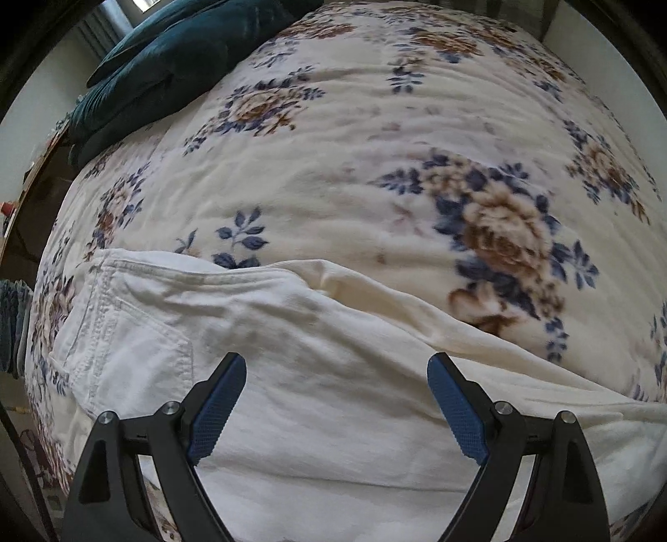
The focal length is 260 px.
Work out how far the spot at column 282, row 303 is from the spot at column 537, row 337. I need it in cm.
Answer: 23.4 cm
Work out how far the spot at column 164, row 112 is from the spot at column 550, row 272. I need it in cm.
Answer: 85.8 cm
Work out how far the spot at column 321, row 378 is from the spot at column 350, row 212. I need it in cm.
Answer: 16.4 cm
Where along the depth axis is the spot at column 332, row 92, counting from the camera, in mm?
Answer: 345 mm
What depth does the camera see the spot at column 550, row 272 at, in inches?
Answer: 7.6 in
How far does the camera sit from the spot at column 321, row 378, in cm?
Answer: 18.6 cm
